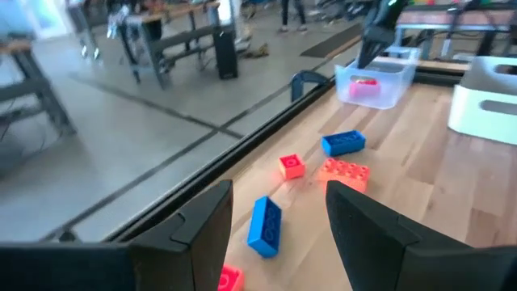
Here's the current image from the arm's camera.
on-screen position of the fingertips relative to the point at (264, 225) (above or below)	Above.
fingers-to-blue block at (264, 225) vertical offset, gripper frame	Down 0.127 meters.
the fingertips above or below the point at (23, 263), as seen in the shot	Above.
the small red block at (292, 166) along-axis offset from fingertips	0.261 meters.
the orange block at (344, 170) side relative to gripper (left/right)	Right.
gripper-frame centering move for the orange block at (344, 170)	Right 0.108 meters; down 0.101 meters.
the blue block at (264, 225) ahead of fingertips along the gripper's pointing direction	0.152 meters.
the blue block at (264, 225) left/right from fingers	Left 0.006 meters.
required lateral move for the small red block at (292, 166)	Right.
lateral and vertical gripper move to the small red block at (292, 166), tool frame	Right 0.036 meters; down 0.103 meters.
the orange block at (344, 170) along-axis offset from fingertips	0.240 meters.
